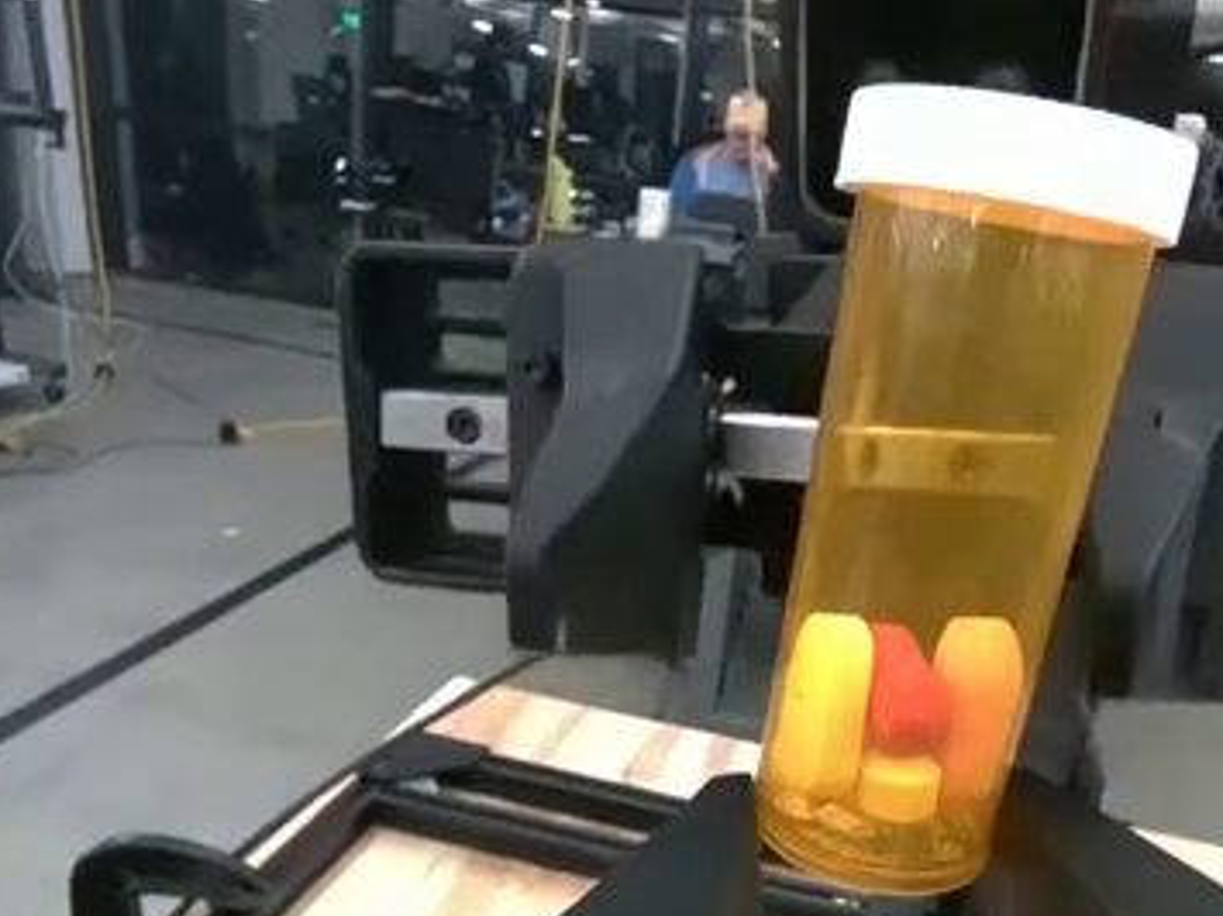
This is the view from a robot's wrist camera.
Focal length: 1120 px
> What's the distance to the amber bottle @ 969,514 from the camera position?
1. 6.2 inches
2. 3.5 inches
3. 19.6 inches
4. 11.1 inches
2. 3.5 inches
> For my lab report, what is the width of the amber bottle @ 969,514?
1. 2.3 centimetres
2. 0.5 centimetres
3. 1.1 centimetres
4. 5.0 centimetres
1. 2.3 centimetres
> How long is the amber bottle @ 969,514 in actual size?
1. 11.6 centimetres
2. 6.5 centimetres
2. 6.5 centimetres
